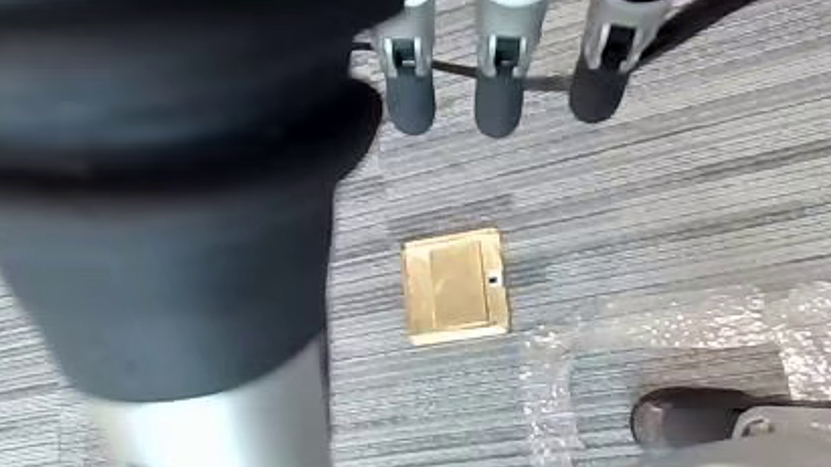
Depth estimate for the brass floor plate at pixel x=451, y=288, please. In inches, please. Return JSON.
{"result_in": 26.6}
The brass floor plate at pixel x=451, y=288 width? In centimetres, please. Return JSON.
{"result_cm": 11.8}
